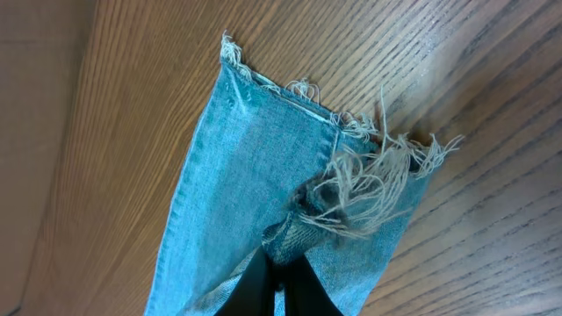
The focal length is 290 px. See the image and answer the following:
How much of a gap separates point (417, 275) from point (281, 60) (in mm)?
159

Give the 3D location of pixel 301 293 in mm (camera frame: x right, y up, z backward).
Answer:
(5, -30, -62)

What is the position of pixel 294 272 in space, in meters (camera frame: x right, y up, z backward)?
(0.004, -0.030, -0.073)

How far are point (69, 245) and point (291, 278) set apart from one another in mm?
528

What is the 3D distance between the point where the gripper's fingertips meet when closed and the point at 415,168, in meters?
0.100

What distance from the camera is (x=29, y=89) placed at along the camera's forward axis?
0.939ft

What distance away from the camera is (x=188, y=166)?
0.246 m

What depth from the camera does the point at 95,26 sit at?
27.6cm

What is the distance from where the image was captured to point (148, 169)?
0.290 metres

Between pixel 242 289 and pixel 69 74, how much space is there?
1.163 ft

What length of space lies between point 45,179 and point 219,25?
387mm

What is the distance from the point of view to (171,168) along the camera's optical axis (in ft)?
0.887

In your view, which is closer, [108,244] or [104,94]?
[104,94]

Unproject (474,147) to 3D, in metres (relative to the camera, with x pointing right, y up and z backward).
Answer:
(0.098, 0.005, -0.142)

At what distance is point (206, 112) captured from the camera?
0.730ft

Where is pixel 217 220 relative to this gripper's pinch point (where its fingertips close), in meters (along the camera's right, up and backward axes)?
(-0.050, -0.018, -0.141)

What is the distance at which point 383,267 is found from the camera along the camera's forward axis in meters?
0.182

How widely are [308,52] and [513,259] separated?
0.518 feet

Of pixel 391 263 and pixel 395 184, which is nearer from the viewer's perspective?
pixel 395 184

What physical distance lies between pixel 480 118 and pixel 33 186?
0.526 m

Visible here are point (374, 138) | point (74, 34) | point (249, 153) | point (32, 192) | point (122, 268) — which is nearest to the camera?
point (374, 138)

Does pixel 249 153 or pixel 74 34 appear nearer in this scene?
pixel 249 153

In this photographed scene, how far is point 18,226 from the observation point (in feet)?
1.488

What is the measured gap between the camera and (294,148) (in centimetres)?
18.7

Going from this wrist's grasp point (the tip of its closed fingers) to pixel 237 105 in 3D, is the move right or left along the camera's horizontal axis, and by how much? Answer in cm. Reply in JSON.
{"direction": "left", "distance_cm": 2.9}

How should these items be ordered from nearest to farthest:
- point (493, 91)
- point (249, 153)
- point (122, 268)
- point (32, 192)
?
1. point (493, 91)
2. point (249, 153)
3. point (122, 268)
4. point (32, 192)

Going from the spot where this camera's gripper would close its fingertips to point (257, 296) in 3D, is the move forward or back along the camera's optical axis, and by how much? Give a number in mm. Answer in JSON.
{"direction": "back", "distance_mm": 34}
